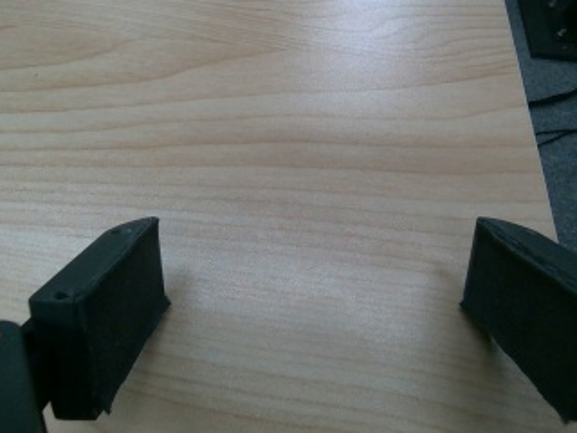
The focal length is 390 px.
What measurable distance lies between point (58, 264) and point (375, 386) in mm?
93

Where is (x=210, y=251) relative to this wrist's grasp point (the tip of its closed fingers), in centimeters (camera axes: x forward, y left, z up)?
(0.1, 3.0, -0.2)

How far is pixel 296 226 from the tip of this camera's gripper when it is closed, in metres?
0.009

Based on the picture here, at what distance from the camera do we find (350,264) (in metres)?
0.11

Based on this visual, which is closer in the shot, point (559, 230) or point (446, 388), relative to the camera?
point (446, 388)

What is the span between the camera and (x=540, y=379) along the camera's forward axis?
72 millimetres

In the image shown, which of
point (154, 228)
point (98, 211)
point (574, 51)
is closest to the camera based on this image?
point (154, 228)

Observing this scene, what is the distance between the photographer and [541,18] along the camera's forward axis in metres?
1.18

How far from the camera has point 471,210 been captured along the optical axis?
0.12 m

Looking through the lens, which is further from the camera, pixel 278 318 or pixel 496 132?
pixel 496 132

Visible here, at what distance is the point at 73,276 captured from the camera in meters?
0.07

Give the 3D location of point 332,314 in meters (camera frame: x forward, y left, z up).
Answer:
(0.106, -0.012, -0.027)

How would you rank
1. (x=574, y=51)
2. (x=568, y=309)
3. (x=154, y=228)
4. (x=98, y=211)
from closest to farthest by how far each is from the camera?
(x=568, y=309)
(x=154, y=228)
(x=98, y=211)
(x=574, y=51)

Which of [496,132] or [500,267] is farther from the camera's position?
[496,132]

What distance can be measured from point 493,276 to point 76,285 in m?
0.08

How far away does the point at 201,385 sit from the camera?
0.10 metres

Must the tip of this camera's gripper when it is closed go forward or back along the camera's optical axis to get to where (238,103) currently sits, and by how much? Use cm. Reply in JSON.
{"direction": "forward", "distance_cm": 2.7}

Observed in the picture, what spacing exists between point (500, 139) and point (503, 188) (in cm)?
2.0

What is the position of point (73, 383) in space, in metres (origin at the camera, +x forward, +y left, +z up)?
(0.065, 0.036, -0.028)

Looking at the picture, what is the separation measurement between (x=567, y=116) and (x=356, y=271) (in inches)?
45.67

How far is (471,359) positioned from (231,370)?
0.204ft

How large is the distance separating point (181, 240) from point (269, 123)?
0.168 ft

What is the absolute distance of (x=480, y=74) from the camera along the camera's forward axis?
150mm

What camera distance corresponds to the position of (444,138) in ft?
0.44

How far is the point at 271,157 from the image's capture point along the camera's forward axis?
129 millimetres

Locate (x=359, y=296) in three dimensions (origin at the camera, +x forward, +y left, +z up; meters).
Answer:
(0.109, -0.020, -0.022)

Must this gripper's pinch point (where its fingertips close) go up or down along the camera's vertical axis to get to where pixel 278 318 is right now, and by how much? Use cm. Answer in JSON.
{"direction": "down", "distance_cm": 1.9}
